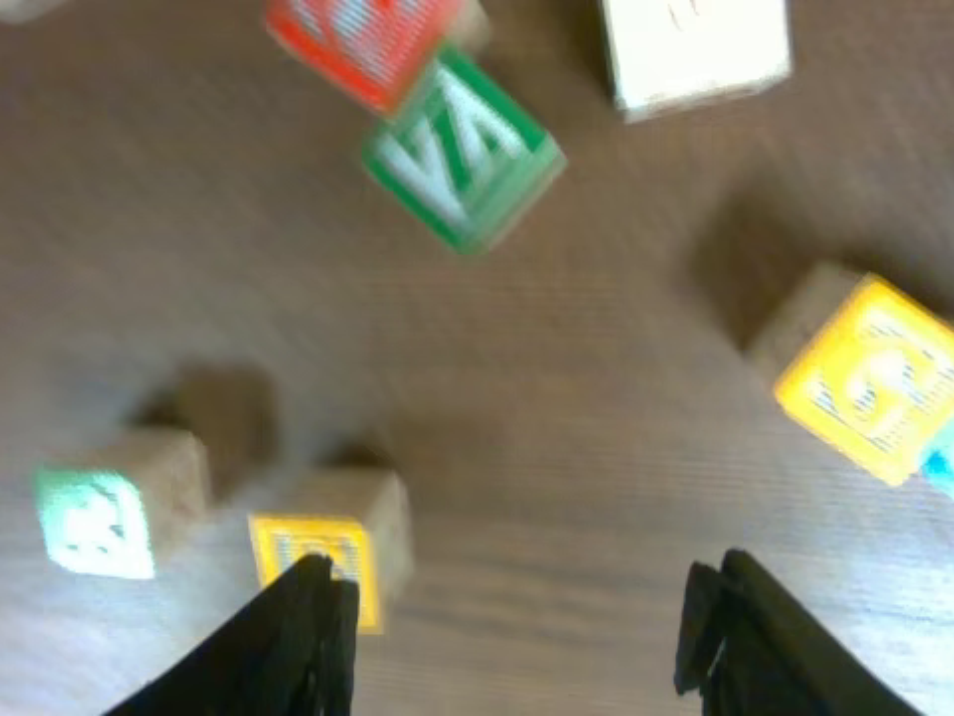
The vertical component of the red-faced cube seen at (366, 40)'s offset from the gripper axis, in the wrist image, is 7.5 cm up.
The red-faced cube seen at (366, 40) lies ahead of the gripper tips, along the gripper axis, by 7.1 cm.
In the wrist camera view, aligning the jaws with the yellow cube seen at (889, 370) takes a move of 8.1 cm to the right and 1.5 cm up.
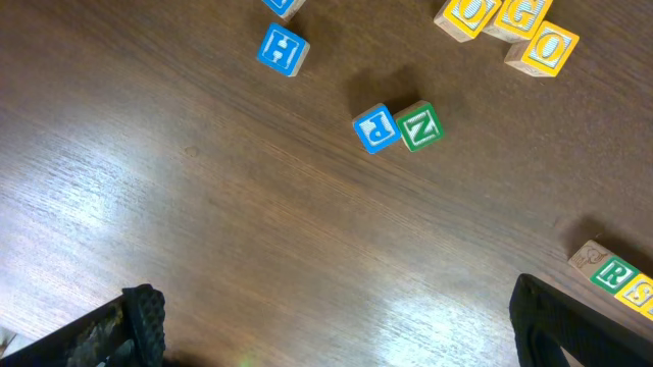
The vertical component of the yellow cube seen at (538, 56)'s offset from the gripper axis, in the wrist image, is 5.0 cm up.
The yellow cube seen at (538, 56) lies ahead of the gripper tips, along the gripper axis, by 18.8 cm.
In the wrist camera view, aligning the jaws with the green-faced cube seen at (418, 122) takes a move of 7.3 cm to the right and 0.0 cm up.
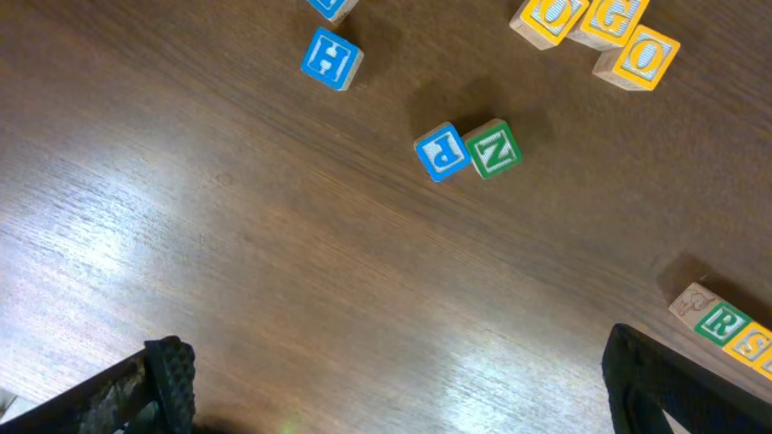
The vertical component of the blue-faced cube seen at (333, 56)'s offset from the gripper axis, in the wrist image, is 5.5 cm up.
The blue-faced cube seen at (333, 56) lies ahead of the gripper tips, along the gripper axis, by 20.4 cm.
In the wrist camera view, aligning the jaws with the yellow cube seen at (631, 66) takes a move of 15.4 cm to the right and 5.0 cm up.
